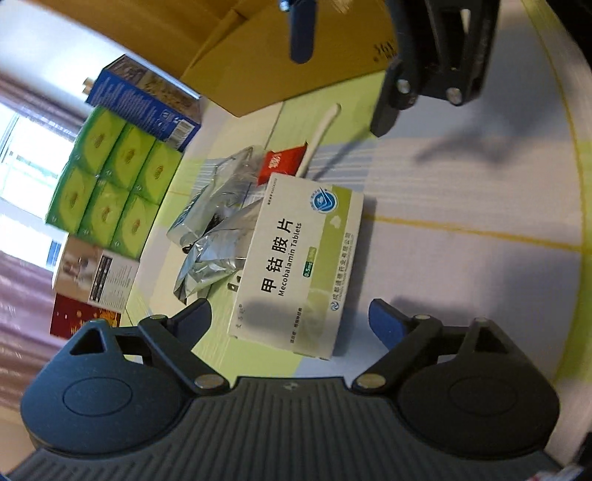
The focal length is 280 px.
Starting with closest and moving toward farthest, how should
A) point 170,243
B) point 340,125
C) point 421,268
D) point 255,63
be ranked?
point 421,268 < point 340,125 < point 255,63 < point 170,243

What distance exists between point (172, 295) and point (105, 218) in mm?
263

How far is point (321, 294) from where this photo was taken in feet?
0.562

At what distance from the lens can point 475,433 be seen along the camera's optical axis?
36 mm

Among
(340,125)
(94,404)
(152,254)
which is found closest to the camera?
(94,404)

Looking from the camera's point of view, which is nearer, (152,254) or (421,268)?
(421,268)

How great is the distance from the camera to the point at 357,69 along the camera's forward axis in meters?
0.257

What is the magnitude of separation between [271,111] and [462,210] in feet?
1.021

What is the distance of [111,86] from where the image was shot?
0.427 meters

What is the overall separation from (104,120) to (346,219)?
538 mm

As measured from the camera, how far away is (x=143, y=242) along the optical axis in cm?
55.1

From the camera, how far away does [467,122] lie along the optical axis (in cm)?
16.0

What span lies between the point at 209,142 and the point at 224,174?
0.219 metres

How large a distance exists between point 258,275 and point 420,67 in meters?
0.146

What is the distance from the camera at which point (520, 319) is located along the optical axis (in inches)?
4.06

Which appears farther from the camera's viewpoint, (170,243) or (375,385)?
(170,243)

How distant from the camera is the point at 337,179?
23.6cm

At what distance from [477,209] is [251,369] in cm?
21.9

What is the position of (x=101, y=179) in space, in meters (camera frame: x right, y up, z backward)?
(-0.387, 0.117, -0.462)

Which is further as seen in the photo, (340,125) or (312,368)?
(340,125)

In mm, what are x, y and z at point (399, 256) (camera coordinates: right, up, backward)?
(71, -13, -170)

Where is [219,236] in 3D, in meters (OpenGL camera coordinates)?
(-0.066, -0.001, -0.249)

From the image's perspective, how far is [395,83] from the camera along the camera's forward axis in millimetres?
106
